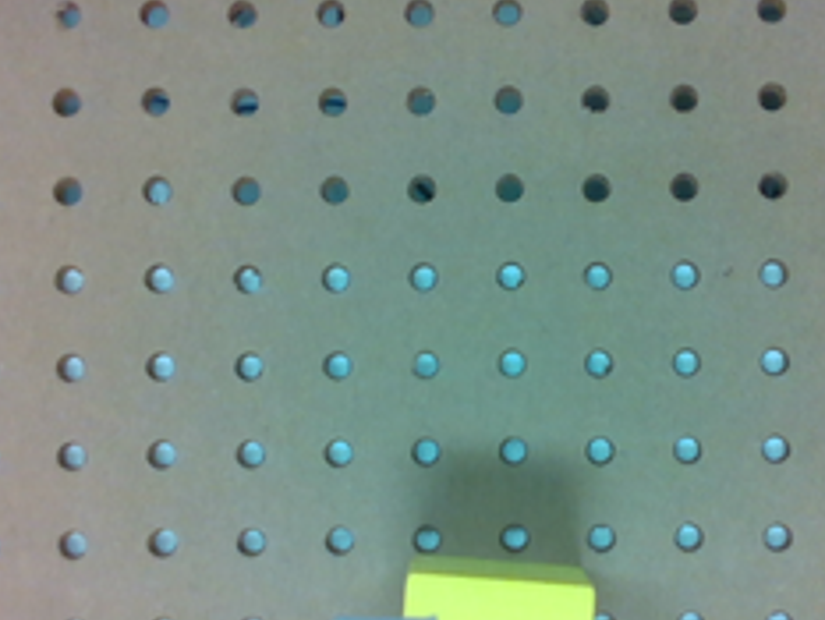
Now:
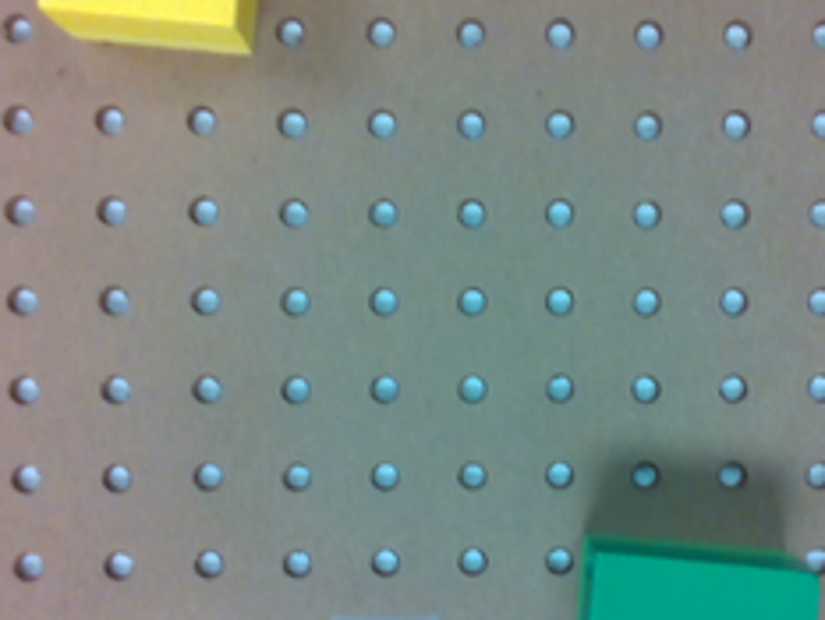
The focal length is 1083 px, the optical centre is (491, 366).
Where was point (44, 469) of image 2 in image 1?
out of view
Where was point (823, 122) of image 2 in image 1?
out of view
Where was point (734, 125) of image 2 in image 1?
out of view
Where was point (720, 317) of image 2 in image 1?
out of view
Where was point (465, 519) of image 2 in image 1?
out of view
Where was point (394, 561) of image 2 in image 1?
out of view
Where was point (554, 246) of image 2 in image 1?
out of view
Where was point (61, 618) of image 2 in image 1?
out of view
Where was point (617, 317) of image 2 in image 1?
out of view
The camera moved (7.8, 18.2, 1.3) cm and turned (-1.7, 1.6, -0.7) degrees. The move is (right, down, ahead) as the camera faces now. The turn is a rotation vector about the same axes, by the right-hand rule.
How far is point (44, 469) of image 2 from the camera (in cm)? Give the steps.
In image 1: out of view, so can't triangulate
Depth: about 30.1 cm
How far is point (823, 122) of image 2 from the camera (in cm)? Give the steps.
In image 1: out of view, so can't triangulate
Depth: about 30.5 cm
